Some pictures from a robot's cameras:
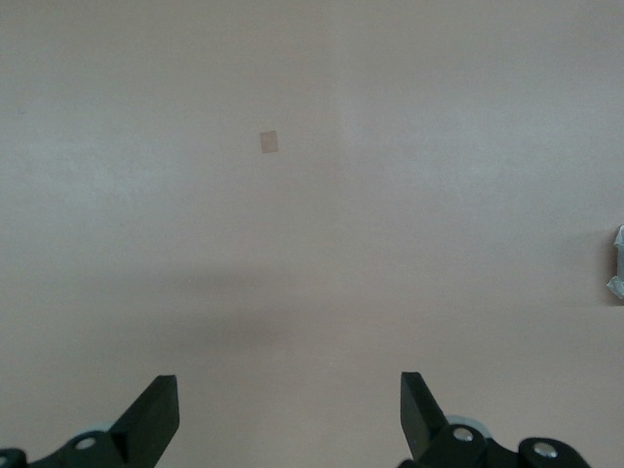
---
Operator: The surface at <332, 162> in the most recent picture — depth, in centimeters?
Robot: 53.3 cm
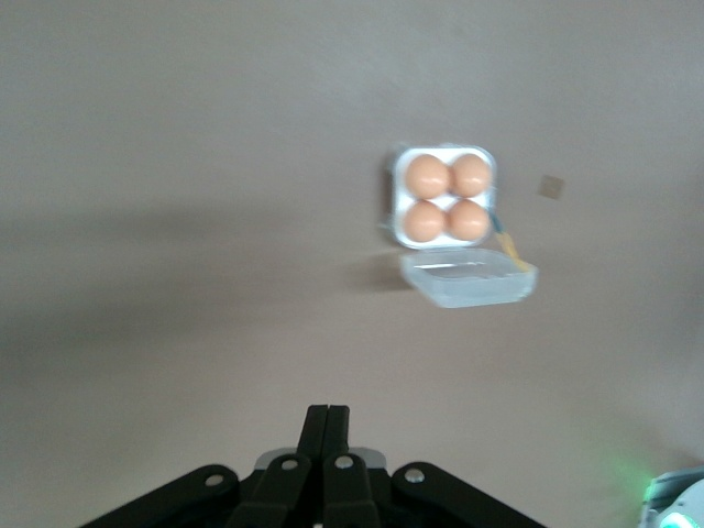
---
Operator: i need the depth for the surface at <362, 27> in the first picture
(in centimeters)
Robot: 51.4 cm
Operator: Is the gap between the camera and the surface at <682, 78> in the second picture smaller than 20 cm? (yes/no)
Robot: no
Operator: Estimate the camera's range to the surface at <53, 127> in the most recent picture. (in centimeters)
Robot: 36.5 cm
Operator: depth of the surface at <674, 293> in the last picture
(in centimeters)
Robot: 57.9 cm
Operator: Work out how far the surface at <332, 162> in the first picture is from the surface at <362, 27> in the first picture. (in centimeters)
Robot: 18.6 cm
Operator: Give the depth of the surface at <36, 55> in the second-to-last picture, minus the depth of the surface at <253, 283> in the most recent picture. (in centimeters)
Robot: 10.1 cm
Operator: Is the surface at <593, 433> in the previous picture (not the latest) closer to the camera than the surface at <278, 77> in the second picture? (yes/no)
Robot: no
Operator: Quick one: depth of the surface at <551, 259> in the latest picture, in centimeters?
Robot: 51.8 cm
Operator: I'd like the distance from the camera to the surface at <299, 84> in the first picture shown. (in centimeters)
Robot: 52.6 cm
